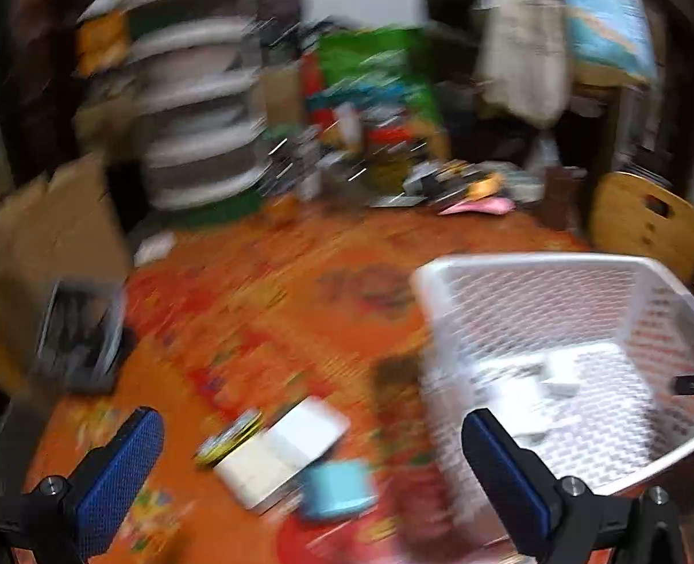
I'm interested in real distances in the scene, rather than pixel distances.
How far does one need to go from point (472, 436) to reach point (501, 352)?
26.5cm

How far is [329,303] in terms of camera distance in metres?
0.440

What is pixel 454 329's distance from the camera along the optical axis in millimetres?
209

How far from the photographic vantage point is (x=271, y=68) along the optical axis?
87.5 cm

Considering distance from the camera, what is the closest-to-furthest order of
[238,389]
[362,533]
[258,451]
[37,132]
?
[362,533]
[258,451]
[238,389]
[37,132]

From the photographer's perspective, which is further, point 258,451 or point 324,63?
point 324,63

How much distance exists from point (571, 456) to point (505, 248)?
0.387m

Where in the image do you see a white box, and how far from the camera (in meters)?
(289, 451), 0.240 meters

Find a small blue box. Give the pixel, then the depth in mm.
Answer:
(337, 488), 215 mm

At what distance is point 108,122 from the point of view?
841mm

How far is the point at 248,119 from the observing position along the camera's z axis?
61.9 cm

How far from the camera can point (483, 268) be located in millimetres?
282

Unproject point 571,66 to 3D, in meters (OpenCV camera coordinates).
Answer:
(0.606, -0.571, 0.662)

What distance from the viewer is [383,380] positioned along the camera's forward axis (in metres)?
0.339

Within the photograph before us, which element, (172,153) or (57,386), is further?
(172,153)

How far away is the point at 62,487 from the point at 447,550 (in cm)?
25.3

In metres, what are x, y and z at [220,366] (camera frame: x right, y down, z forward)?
(-0.134, 0.089, 0.353)

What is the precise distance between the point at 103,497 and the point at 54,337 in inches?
14.30

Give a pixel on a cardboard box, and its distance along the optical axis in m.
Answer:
[47, 231], 0.302 m

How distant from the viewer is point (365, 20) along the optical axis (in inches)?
45.46

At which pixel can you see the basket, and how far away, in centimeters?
(553, 265), 28.9 centimeters
